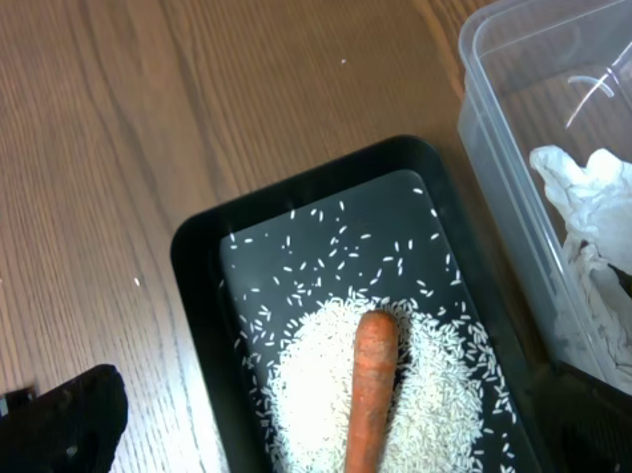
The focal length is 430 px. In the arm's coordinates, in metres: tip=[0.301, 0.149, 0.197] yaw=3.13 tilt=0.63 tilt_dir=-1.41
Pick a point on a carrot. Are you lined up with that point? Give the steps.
Carrot: pixel (377, 340)
Spot straight below the gripper: (358, 335)
Error right in the image ~ 0.012 m
Error up in the image ~ -0.002 m
Image right, in the arm's axes = (cos(yaw), sin(yaw)) = (cos(3.13), sin(3.13)) = (-1.000, 0.012)
Image up, in the arm's axes = (-sin(yaw), cos(yaw)) = (-0.012, -1.000)
Move = error right * image right + error up * image up = 0.012 * (-1.000, 0.012) + (-0.002) * (-0.012, -1.000) = (-0.012, 0.002) m
Goal = tip + move = (0.301, 0.149) + (-0.012, 0.002) = (0.289, 0.151) m
Length of the move = sqrt((-0.012)**2 + 0.002**2) = 0.012 m
Lined up (within 0.02 m)? 0.012 < 0.02, so yes
